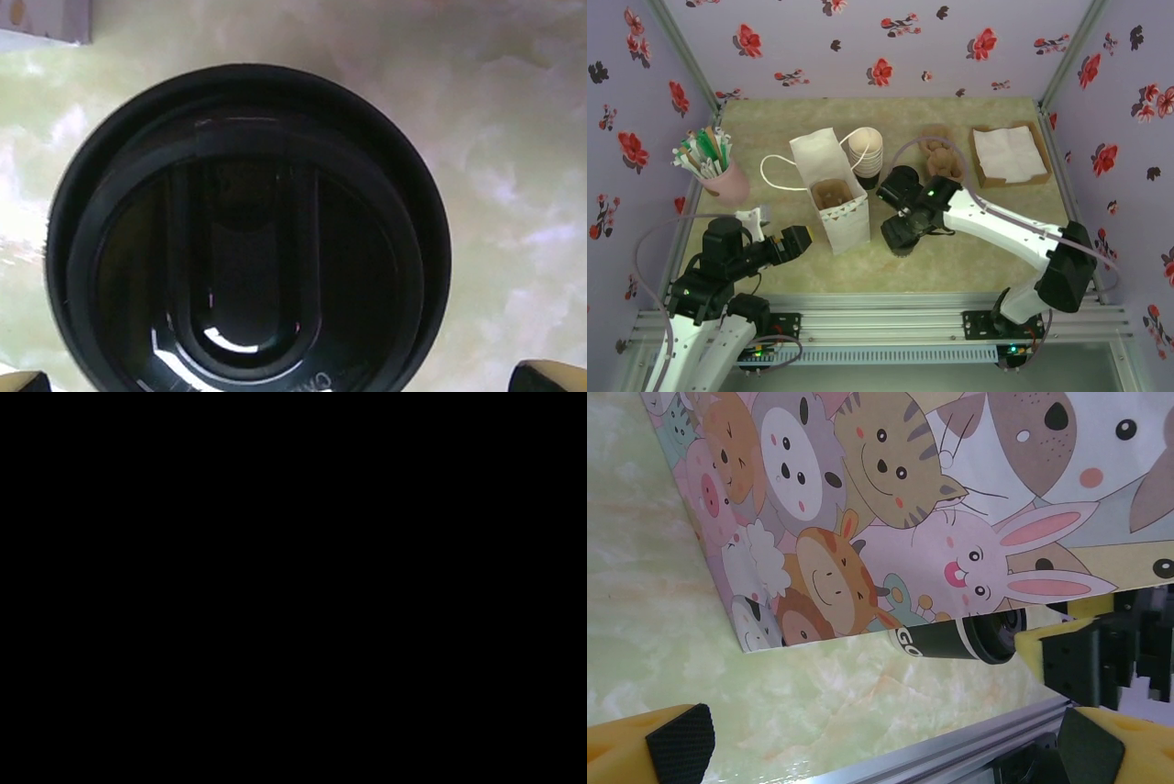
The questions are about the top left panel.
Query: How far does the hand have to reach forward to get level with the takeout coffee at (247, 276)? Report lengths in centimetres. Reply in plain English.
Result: Depth-wise, along the approach, the takeout coffee at (247, 276) lies in front of the fingers by 2cm.
